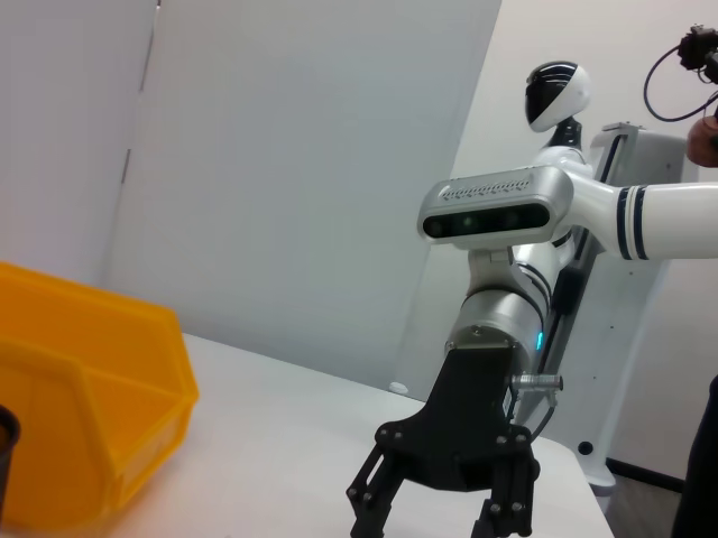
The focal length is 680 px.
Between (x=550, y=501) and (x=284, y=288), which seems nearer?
(x=550, y=501)

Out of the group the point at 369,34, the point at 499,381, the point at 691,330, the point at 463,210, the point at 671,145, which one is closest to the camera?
the point at 499,381

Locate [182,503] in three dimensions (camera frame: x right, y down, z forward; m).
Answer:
(-0.120, 0.166, 0.491)

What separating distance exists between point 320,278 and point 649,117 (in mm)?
2126

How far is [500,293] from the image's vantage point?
52.4 cm

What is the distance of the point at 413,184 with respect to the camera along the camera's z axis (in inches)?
33.70

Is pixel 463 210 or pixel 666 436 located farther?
pixel 666 436

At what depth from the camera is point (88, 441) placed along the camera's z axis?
39.5 centimetres

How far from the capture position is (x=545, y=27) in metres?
2.551

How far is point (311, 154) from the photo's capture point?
0.856 m

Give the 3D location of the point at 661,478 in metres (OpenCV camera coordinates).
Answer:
(1.277, 0.852, 2.845)

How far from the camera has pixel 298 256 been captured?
34.67 inches

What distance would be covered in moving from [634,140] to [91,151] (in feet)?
5.205

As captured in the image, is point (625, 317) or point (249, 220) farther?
point (625, 317)

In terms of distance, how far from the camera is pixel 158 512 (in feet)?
1.553

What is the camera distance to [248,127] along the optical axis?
0.856 m

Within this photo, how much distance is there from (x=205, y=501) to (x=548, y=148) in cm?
175.2

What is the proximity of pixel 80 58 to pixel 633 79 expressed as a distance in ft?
7.691

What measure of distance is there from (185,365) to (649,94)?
252.6 cm

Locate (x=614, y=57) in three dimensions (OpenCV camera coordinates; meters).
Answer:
(0.972, -0.794, 2.553)

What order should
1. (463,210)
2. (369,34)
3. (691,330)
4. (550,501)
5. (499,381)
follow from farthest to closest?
(691,330), (369,34), (550,501), (463,210), (499,381)

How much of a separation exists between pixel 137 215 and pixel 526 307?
55.9 cm

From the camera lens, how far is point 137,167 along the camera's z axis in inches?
34.38
